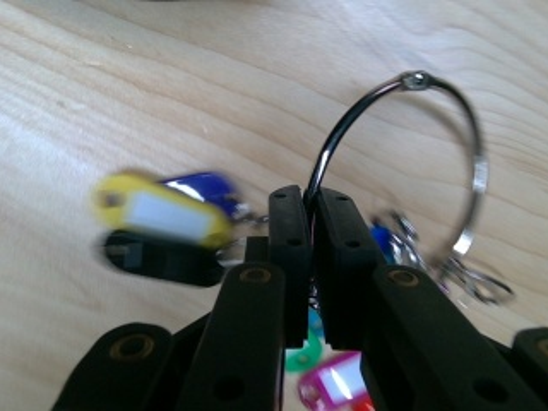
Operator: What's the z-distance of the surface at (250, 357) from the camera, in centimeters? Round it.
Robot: Its depth is about 5 centimeters.
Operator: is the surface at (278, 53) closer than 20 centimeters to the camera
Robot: Yes.
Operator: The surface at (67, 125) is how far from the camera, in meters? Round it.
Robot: It's about 0.13 meters away.
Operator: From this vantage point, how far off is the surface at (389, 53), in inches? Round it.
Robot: It's about 5 inches away.
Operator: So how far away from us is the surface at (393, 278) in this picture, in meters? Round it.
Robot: The surface at (393, 278) sits about 0.07 meters away.
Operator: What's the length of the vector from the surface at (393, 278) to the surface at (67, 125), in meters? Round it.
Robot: It's about 0.12 meters.
